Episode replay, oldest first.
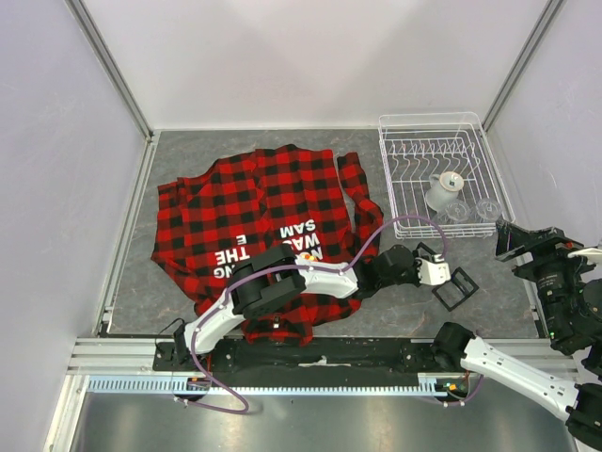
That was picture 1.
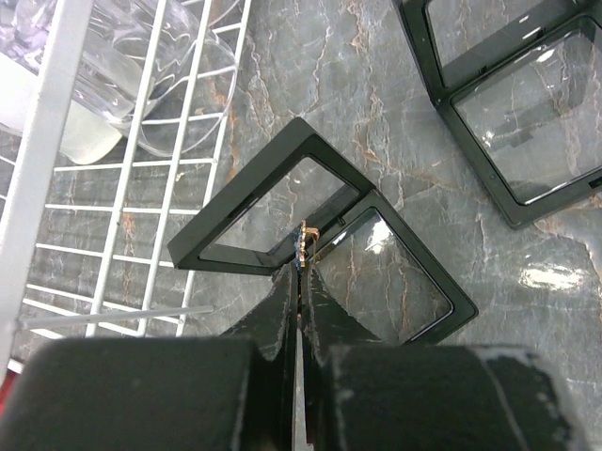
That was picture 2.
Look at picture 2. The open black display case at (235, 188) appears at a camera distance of 12.5 centimetres.
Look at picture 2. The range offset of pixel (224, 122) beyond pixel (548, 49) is 6.1 centimetres.
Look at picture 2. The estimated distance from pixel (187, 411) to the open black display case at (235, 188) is 10.0 centimetres.
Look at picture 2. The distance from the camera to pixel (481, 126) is 15.8 centimetres.
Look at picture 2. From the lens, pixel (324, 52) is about 21.1 centimetres away.
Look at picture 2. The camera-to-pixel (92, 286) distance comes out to 27.4 centimetres.
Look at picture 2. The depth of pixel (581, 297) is 13.1 centimetres.
